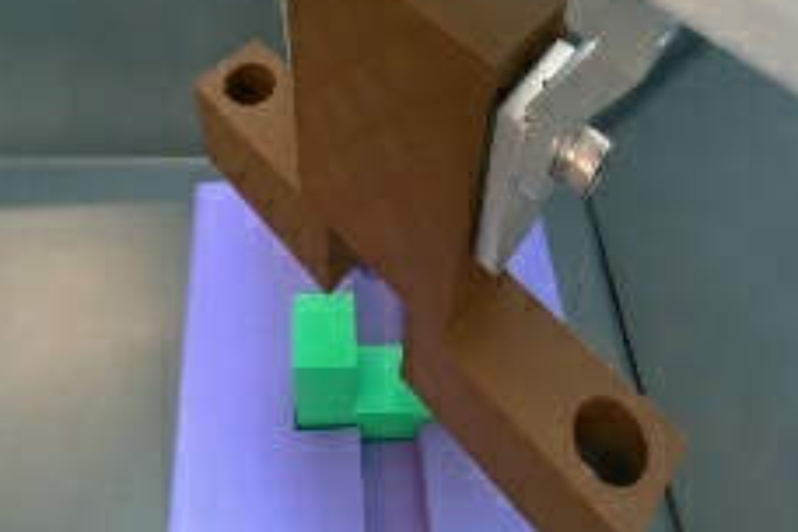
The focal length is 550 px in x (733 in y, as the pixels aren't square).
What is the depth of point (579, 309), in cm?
40.7
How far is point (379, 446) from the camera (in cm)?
31.6
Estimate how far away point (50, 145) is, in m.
0.415
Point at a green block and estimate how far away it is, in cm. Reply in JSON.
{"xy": [323, 327], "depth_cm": 26.3}
